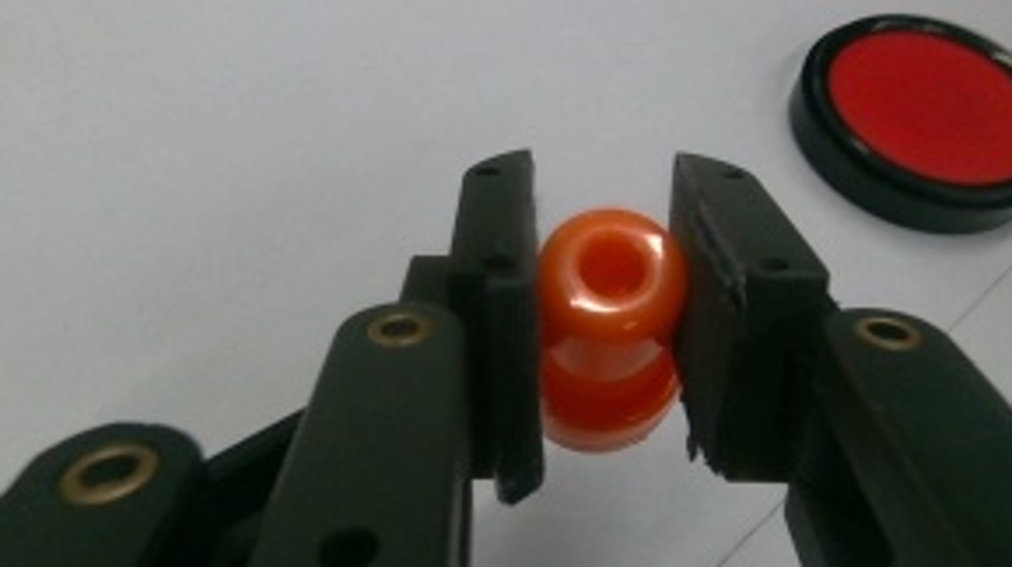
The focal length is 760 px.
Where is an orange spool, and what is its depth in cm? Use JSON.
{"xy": [614, 281], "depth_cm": 10.3}
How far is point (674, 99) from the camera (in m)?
0.20
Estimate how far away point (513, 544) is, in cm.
14.0
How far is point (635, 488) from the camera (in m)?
0.15
